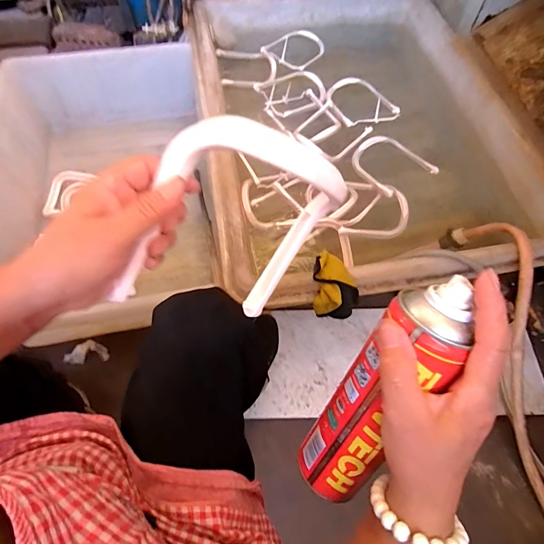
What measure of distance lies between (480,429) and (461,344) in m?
0.052

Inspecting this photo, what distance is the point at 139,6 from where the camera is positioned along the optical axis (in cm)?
130.9

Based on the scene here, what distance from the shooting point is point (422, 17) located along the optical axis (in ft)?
3.970

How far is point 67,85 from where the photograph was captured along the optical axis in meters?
1.158

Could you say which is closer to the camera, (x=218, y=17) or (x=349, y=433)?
(x=349, y=433)

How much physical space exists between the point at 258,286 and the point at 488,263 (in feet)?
1.910

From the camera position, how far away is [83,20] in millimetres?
1386

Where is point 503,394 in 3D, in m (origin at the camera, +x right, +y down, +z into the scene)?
(0.531, 0.283, 0.794)

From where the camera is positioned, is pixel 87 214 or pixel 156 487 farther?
pixel 156 487

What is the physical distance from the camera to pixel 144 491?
14.62 inches

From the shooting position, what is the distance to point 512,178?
0.905 metres

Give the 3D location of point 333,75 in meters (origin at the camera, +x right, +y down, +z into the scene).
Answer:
(0.214, -0.686, 1.233)

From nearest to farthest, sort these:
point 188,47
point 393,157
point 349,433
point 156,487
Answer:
point 349,433, point 156,487, point 393,157, point 188,47

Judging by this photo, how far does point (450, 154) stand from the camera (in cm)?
101.7

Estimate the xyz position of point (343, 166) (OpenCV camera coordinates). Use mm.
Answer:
(229, -334, 1117)

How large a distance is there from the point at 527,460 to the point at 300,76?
1.216m

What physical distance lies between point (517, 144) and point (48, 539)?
114.2 centimetres

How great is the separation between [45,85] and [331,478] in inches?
54.31

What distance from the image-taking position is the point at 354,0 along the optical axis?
1.220 m

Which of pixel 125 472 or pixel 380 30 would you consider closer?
pixel 125 472

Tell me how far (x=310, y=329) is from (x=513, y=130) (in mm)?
746

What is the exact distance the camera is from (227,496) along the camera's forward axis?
38.2 centimetres

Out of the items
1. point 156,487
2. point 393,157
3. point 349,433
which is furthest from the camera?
point 393,157
